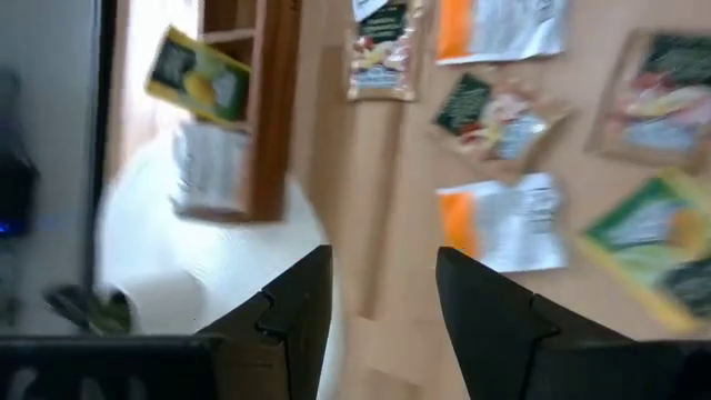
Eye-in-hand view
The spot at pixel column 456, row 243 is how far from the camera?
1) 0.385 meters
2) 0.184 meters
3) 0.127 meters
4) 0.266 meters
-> 4)
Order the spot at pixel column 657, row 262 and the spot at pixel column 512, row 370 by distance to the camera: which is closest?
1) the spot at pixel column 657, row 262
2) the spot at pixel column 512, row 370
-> 2)
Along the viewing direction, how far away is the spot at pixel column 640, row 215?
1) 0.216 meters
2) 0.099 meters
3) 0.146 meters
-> 1)
